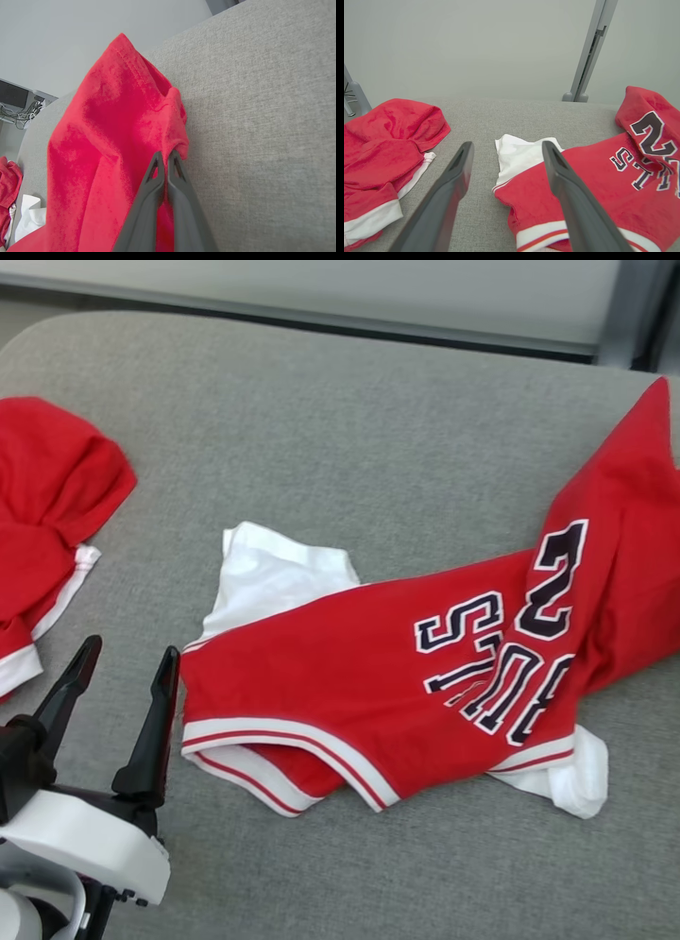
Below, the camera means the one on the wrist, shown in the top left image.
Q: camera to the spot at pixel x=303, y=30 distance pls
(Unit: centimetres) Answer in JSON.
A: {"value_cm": 12.6}
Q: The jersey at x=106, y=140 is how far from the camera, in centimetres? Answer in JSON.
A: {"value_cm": 12.0}
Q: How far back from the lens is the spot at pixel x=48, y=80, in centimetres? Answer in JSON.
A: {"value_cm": 84.2}
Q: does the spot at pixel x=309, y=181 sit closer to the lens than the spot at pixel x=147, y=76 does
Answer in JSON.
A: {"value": true}
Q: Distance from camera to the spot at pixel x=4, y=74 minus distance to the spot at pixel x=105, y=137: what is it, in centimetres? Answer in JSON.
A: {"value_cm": 66.6}
